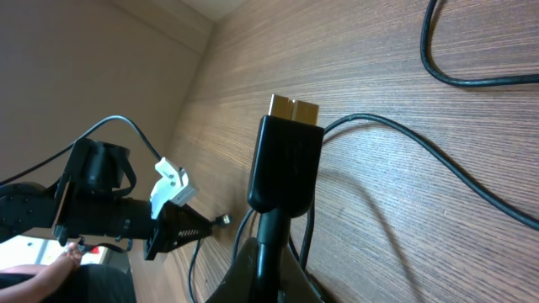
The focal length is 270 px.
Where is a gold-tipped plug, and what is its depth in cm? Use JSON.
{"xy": [298, 110], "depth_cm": 8.5}
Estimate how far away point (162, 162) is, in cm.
39.7
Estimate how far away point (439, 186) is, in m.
0.20
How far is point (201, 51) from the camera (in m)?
0.87
